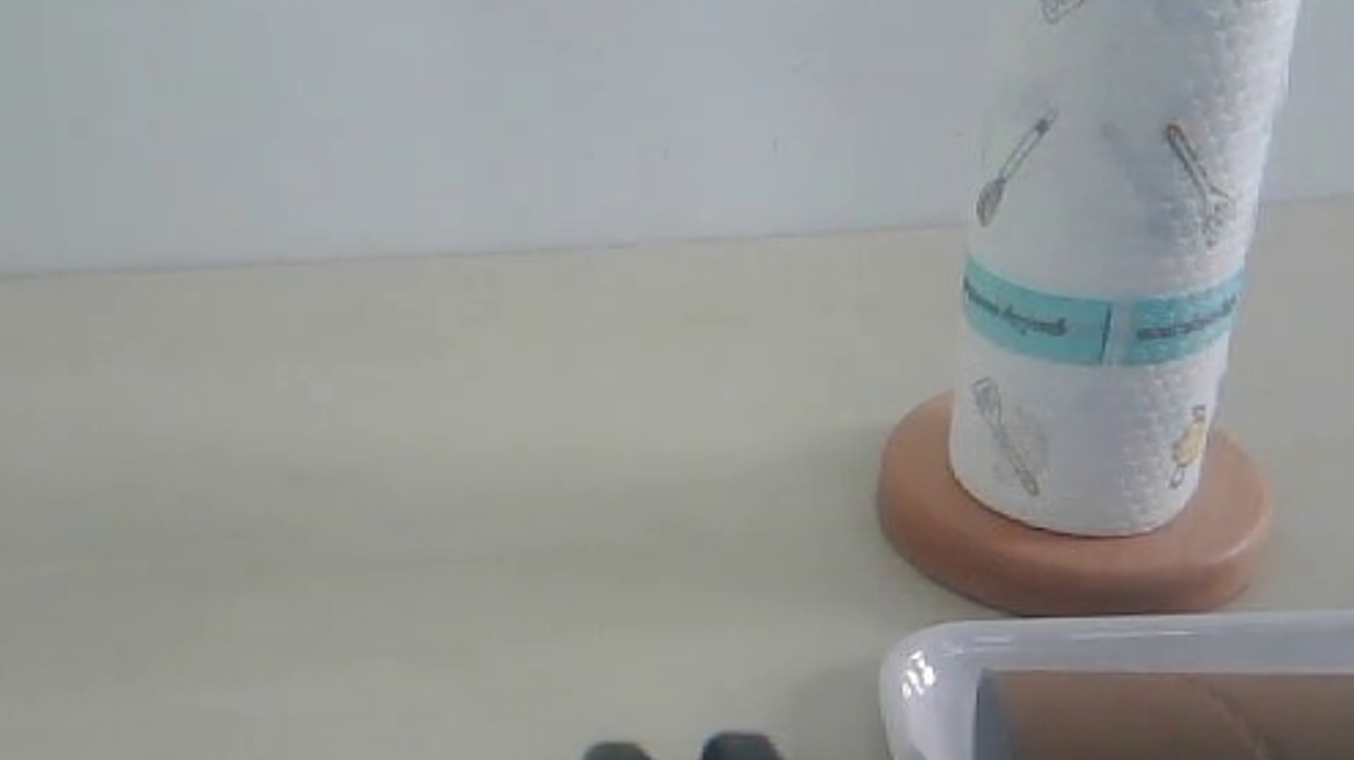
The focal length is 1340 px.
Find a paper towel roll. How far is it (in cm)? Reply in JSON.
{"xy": [1139, 53], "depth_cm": 33.4}
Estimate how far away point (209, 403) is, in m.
0.55
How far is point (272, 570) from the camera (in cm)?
45.2
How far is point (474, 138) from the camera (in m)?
0.64
